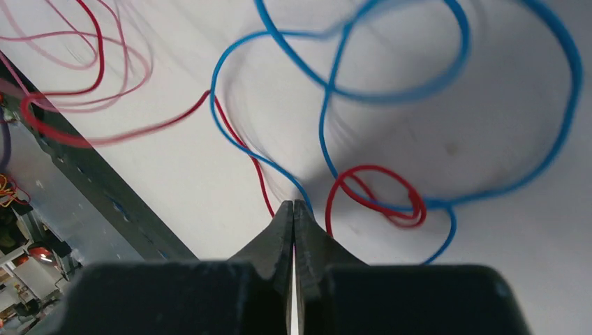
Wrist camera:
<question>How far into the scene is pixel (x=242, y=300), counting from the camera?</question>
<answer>31 millimeters</answer>
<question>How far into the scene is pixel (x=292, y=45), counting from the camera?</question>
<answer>111 millimeters</answer>
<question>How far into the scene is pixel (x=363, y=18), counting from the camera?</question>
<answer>94 millimeters</answer>
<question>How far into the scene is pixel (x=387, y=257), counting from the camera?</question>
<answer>142 millimeters</answer>
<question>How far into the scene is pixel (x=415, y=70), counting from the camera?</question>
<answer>93 millimeters</answer>
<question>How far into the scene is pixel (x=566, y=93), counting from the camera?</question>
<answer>77 millimeters</answer>
